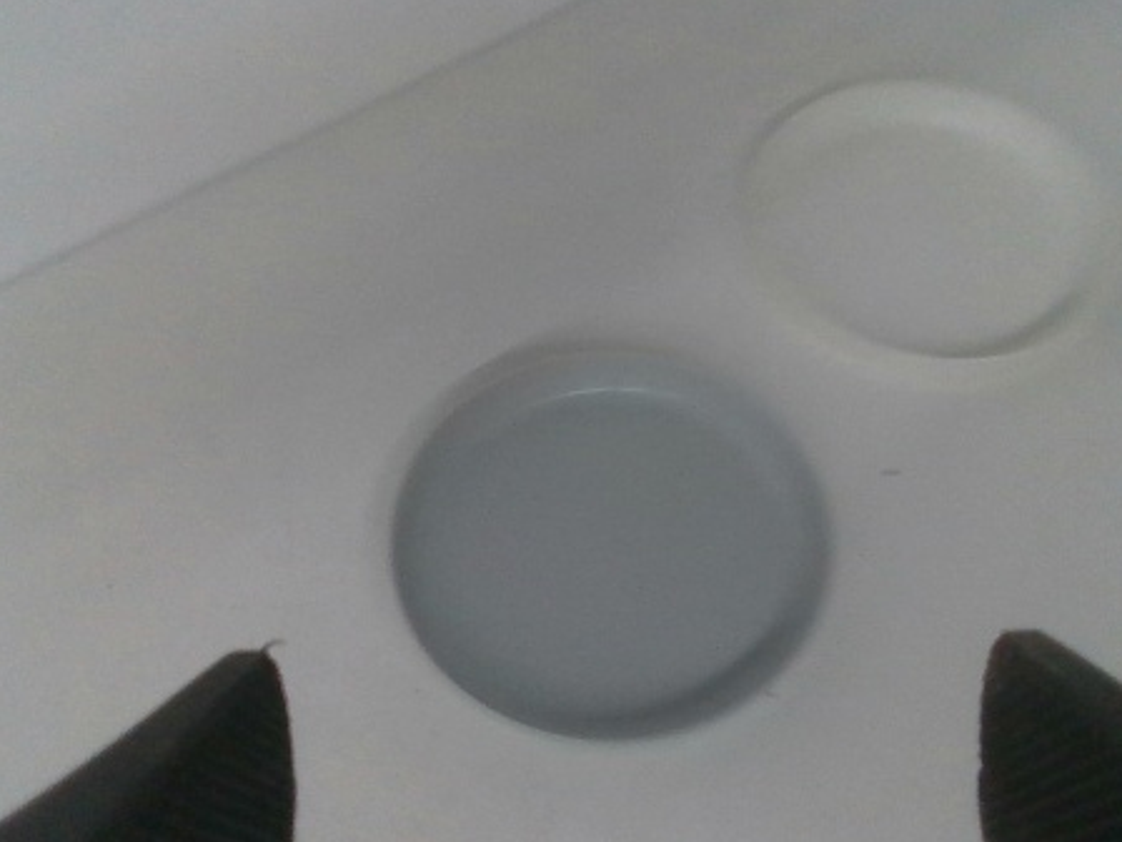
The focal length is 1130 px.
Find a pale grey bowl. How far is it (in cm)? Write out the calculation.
Pixel: (609, 537)
Opposite edges: (418, 448), (799, 639)
Span in pixels = √((799 - 418)² + (639 - 448)²) = 426 px
Physical span ≈ 19.0 cm
Distance from the camera = focal length · physical span / span in pixels = 1130 · 19.0 / 426 = 50.4 cm
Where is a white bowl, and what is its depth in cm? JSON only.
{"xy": [925, 216], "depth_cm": 60.7}
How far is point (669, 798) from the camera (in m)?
0.442
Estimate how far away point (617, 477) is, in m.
0.518
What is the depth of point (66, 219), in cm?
56.1
